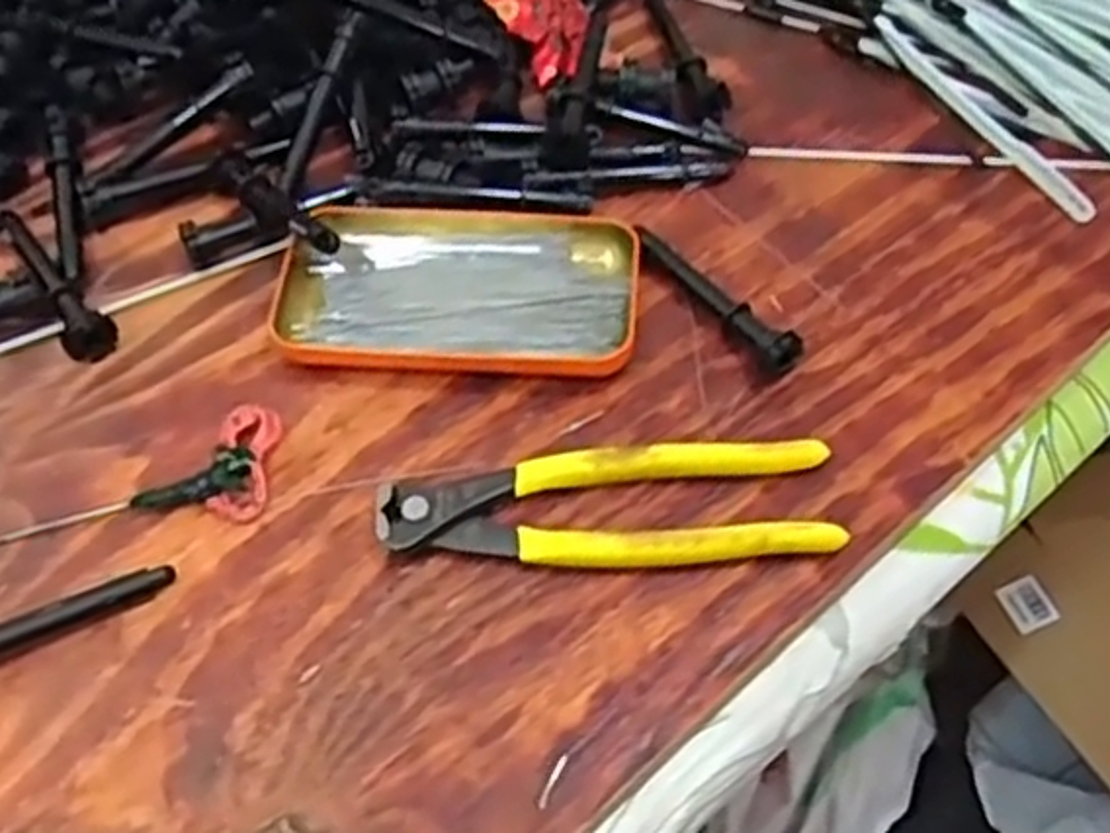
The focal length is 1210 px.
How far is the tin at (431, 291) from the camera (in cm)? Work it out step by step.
Endpoints: (277, 282), (637, 298)
Physical span ≈ 14.7 cm
Span in the image = √((637 − 277)² + (298 − 282)²) = 360 px
Distance from the camera = focal length × physical span / span in the image = 1210 × 14.7 / 360 = 49.4 cm
